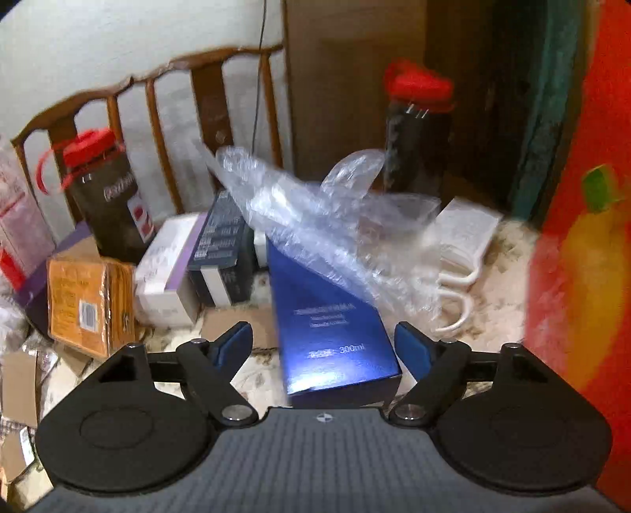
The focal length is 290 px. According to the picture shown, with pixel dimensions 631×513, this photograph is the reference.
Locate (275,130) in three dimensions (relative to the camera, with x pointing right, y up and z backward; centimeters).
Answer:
(-16.6, 40.6, -89.7)

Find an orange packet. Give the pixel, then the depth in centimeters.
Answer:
(91, 300), 17.3 centimeters

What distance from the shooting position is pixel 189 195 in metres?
1.13

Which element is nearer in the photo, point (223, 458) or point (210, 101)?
point (223, 458)

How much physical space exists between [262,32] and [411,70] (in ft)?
3.23

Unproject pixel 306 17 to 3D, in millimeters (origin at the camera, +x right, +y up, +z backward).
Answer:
(-64, 777, -736)

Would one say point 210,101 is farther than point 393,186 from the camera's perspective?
Yes

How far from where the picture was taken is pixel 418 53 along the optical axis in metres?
0.39

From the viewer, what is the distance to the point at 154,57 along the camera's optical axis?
75.3cm

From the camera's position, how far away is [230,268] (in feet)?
0.69

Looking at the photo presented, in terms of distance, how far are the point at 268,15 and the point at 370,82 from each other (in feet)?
2.23

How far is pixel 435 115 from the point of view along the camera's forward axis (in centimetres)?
23.3

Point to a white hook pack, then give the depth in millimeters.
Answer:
[462, 253], 217 millimeters

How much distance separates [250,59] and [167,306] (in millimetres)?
1049

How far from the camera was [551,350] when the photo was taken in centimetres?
14.2

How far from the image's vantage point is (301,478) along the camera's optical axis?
38 millimetres

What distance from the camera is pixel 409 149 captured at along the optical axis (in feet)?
0.87

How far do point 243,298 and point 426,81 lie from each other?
0.24 metres

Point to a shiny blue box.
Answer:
(331,316)
